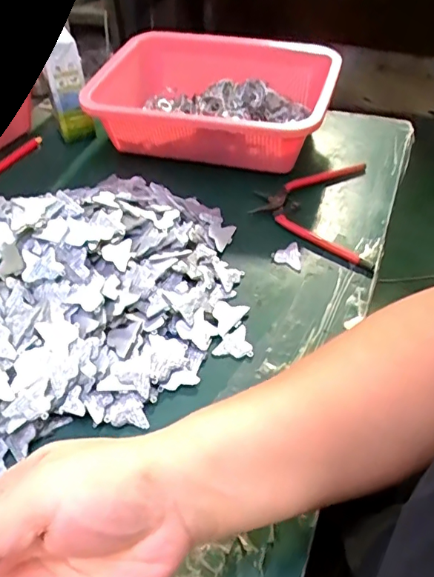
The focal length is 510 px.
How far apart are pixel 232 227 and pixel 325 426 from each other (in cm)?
27.8

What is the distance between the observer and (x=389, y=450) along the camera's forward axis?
0.836 feet

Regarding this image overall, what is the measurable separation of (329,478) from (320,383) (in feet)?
0.15

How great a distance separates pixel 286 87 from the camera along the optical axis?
61.9cm

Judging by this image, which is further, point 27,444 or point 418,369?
point 27,444

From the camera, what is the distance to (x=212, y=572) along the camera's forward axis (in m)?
0.29

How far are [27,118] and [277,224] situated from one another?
13.23 inches

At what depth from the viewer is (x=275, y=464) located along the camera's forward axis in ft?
0.78

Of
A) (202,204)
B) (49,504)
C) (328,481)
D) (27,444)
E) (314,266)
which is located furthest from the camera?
(202,204)

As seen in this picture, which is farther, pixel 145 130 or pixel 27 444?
pixel 145 130

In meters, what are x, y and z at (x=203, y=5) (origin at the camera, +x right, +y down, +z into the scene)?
(-0.049, -1.045, 1.857)

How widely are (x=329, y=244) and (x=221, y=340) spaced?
0.15m

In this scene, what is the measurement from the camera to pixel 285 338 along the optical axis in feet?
1.34

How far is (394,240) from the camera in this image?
4.914 ft

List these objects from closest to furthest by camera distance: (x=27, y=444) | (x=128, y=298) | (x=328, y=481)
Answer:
(x=328, y=481) < (x=27, y=444) < (x=128, y=298)

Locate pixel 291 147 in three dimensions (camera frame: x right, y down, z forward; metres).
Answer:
(0.075, -0.143, 0.512)

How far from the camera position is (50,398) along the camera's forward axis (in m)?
0.35

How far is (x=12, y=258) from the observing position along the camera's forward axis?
0.41 metres

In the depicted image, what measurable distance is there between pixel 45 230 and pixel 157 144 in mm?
189

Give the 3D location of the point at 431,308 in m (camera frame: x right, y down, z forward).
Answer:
(0.118, 0.011, 0.281)

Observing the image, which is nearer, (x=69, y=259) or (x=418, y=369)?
(x=418, y=369)

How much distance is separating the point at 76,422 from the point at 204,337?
114mm

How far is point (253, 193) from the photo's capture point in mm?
532
